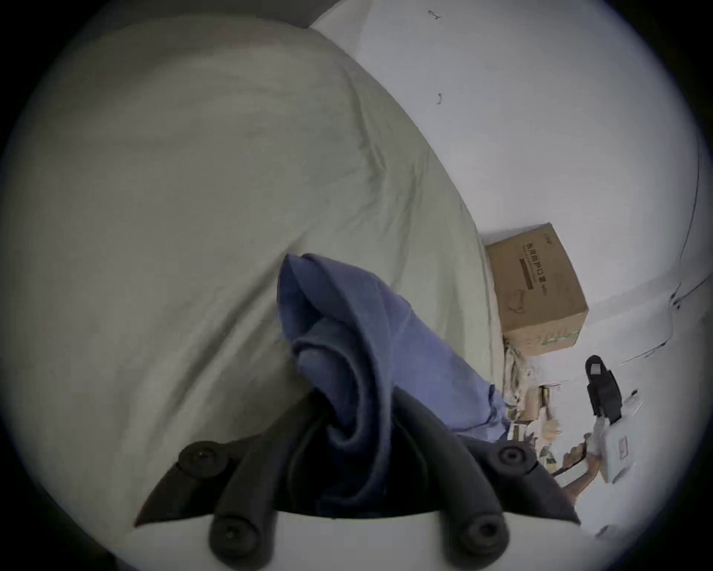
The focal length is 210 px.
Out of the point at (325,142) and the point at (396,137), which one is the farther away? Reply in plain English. the point at (396,137)
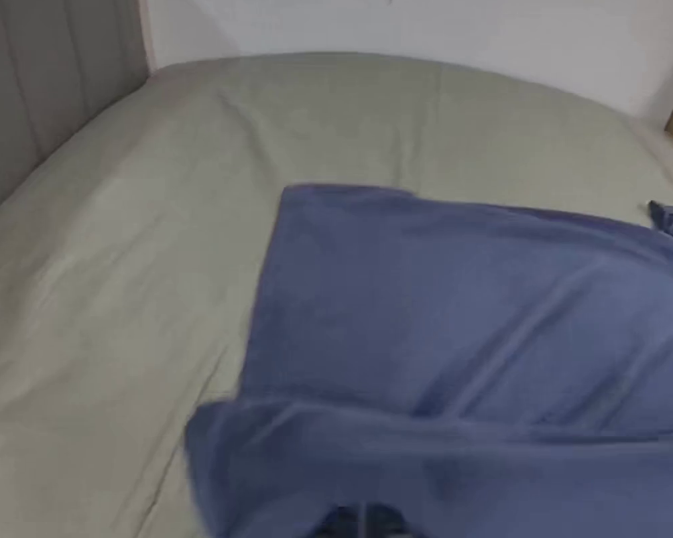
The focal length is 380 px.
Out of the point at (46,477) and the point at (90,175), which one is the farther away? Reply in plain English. the point at (90,175)
